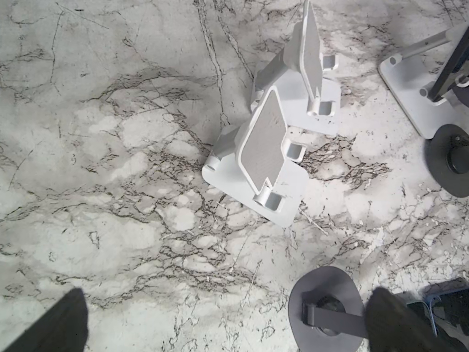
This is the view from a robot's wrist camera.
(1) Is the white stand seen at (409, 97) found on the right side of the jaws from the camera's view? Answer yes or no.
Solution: yes
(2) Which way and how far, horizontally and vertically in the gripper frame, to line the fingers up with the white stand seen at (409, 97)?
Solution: right: 24.4 cm / down: 5.3 cm
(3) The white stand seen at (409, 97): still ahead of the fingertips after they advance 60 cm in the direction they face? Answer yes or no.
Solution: no
